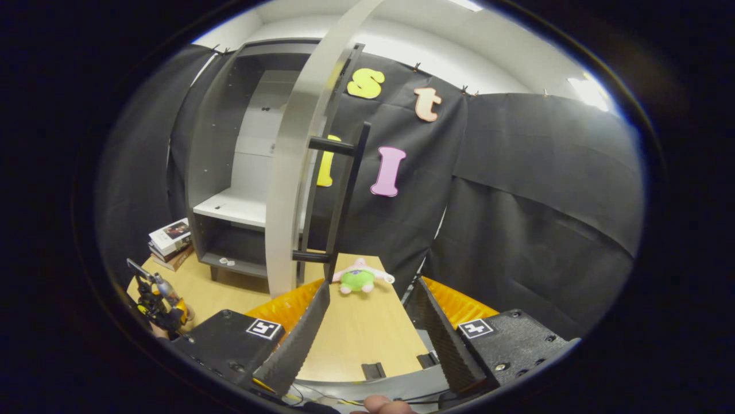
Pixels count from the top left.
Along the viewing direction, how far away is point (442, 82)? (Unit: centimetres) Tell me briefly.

The depth of point (442, 82) is 83.6 centimetres.

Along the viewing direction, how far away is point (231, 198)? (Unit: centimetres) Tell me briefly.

The depth of point (231, 198) is 44.6 centimetres.

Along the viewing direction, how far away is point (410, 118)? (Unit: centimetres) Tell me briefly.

The depth of point (410, 118) is 89.6 centimetres.

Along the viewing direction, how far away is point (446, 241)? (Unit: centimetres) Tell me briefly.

The depth of point (446, 241) is 106.1 centimetres.

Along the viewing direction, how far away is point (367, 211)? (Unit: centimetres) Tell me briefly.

The depth of point (367, 211) is 103.3 centimetres.

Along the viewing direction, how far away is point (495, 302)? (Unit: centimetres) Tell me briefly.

The depth of point (495, 302) is 63.2 centimetres.

